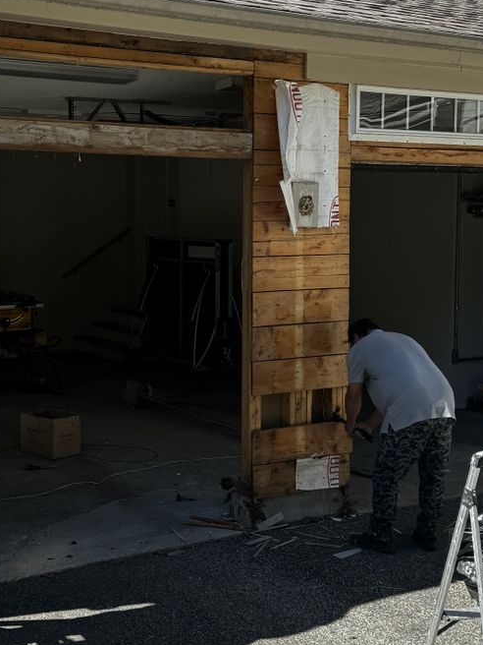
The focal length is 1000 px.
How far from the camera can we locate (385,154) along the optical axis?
6.49m

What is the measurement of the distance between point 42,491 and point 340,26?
3.58m

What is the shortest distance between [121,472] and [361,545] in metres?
2.16

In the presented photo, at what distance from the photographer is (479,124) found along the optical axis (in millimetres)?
7008

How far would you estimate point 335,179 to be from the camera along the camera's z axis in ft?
20.1

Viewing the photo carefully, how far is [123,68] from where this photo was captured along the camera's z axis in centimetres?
579

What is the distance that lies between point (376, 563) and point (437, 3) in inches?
176

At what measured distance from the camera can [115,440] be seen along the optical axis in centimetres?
825

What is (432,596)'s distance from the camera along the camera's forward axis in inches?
201

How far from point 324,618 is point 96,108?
438 centimetres

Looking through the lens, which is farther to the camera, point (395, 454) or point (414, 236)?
point (414, 236)

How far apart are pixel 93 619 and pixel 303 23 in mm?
3339

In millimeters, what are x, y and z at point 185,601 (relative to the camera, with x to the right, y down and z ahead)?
(-280, 1357, 4918)

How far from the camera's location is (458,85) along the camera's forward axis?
6784 millimetres

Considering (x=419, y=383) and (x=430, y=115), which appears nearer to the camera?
(x=419, y=383)

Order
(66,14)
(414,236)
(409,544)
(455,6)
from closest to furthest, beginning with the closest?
(66,14)
(409,544)
(455,6)
(414,236)

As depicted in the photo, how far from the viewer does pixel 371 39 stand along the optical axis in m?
5.91

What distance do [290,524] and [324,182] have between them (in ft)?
6.81

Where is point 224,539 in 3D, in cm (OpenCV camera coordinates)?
(-10, 125, 582)

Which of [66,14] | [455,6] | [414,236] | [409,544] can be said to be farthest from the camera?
[414,236]

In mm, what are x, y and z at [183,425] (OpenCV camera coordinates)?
(-528, 916, 8954)

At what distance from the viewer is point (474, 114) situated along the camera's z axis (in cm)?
697
